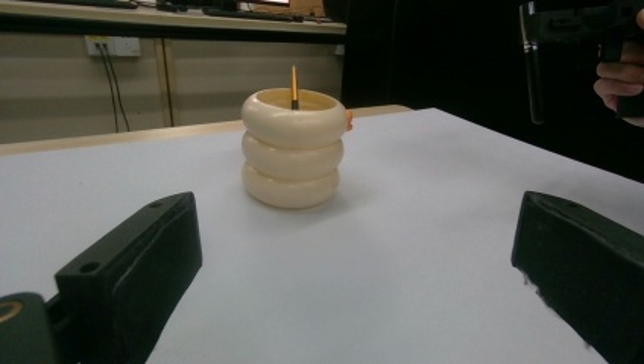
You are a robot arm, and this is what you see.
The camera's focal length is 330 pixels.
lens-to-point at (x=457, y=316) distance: 9.1 inches.
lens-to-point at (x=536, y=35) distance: 12.3 inches.
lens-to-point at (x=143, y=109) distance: 54.7 inches.
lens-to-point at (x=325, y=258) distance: 10.6 inches.
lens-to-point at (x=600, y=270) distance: 2.6 inches.
